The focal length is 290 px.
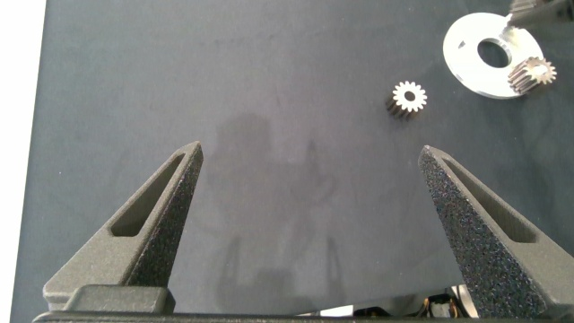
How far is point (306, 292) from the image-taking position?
308 mm

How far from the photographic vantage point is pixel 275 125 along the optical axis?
36.6 cm

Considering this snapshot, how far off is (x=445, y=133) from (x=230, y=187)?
0.283 metres

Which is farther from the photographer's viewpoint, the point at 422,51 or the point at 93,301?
the point at 422,51

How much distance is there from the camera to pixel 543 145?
1.248 feet

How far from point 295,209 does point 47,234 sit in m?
0.267

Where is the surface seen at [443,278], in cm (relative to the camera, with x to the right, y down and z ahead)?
(17.5, 13.1, 32.1)

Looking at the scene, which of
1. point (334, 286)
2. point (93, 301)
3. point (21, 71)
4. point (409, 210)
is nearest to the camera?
point (93, 301)

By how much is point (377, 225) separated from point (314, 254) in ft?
0.263

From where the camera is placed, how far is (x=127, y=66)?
37.7cm

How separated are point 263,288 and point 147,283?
25.5 cm

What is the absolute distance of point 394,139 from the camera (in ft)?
1.212

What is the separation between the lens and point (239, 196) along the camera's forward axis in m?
0.335

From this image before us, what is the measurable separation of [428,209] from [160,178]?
1.077 feet

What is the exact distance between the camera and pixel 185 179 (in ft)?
0.337

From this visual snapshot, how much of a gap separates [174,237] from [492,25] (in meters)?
0.532

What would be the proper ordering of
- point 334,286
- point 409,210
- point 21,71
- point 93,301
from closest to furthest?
point 93,301
point 334,286
point 409,210
point 21,71

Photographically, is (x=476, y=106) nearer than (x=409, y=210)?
No

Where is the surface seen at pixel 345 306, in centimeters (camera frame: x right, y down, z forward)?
(6.3, 15.4, 30.6)

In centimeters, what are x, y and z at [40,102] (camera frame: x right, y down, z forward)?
(-30.2, -7.2, 35.4)

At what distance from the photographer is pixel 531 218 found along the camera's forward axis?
0.349 meters

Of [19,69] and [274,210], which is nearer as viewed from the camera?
[274,210]

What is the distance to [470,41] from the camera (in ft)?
1.372
